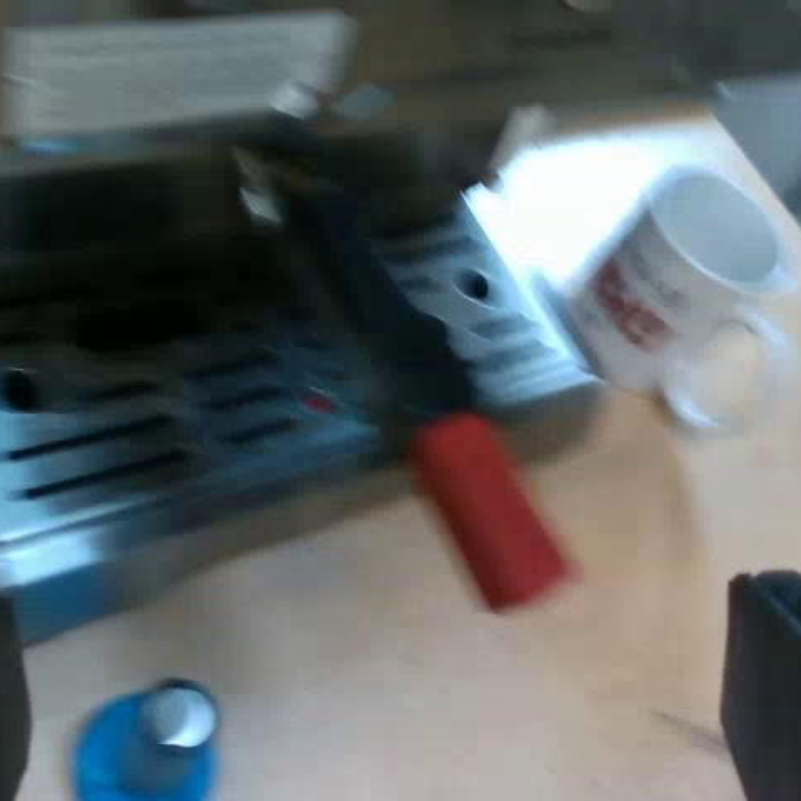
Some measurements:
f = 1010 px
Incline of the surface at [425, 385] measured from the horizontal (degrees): 6°
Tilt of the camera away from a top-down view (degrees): 40°
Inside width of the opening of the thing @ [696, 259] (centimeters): 7.7 cm
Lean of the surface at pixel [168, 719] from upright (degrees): 87°
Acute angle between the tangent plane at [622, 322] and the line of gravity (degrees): 7°
